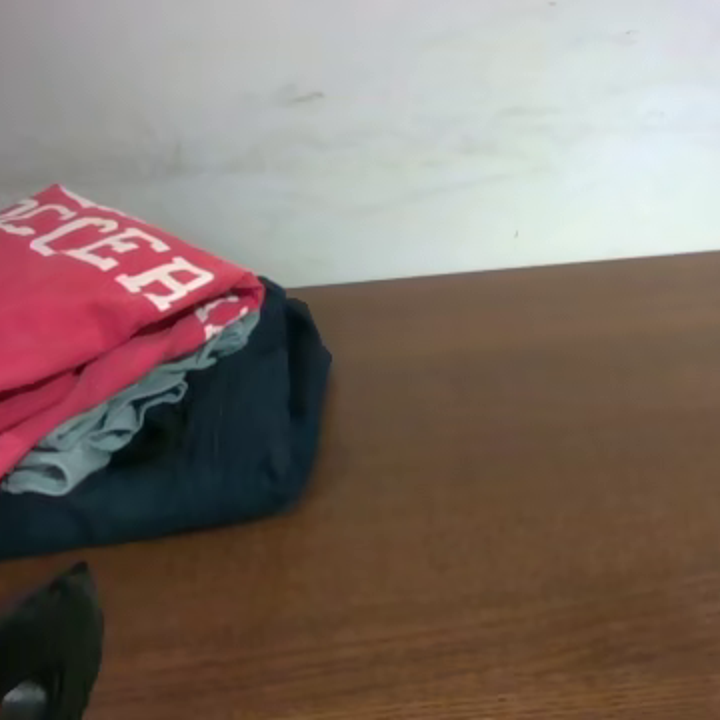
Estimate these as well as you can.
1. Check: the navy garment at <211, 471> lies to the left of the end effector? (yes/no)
Yes
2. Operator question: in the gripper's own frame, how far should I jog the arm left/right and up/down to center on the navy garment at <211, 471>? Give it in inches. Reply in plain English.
The in-plane displacement from the gripper axis to the navy garment at <211, 471> amounts to 4.2 in to the left and 5.0 in down.
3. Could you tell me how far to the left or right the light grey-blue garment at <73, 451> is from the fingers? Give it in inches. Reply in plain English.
The lateral offset of the light grey-blue garment at <73, 451> from the gripper fingertips is 6.7 in to the left.
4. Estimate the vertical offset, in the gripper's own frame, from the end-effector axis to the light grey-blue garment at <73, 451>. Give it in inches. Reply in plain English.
In the tool frame, the vertical correction needed to align with the light grey-blue garment at <73, 451> is 4.2 in down.
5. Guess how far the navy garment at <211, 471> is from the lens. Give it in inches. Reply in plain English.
The navy garment at <211, 471> sits 13.2 in from the camera.
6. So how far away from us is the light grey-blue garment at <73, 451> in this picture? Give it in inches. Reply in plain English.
From the look of it, the light grey-blue garment at <73, 451> is 12.5 in from the camera.
